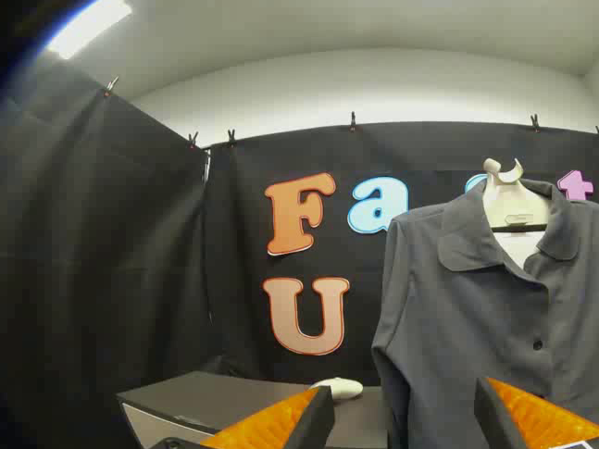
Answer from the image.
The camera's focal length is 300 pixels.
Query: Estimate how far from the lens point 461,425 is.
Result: 26.8 centimetres.
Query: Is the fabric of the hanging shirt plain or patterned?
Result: Plain
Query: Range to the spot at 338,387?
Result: 51.0 centimetres.
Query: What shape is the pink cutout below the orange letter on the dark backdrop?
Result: The letter U
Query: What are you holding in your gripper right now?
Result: Nothing
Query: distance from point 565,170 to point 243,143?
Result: 147.9 centimetres.
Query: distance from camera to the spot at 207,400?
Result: 50.6 centimetres.
